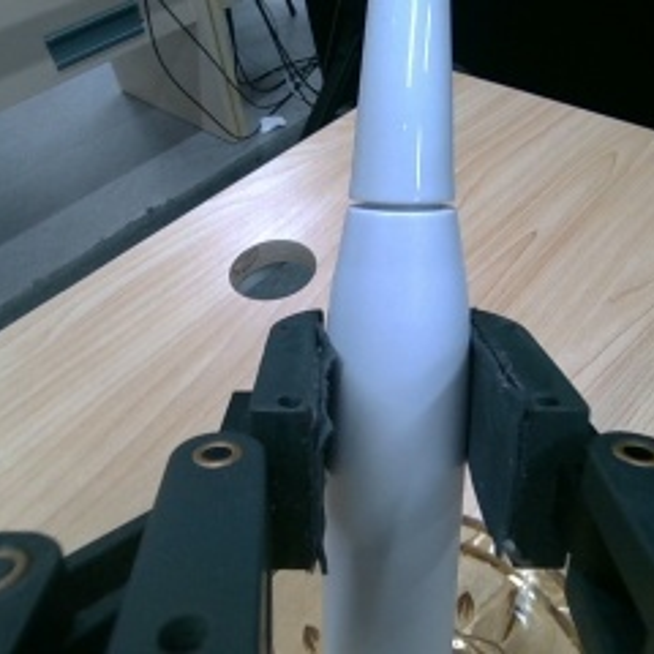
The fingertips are 5.2 inches off the table.
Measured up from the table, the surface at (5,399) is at 0.0 inches.
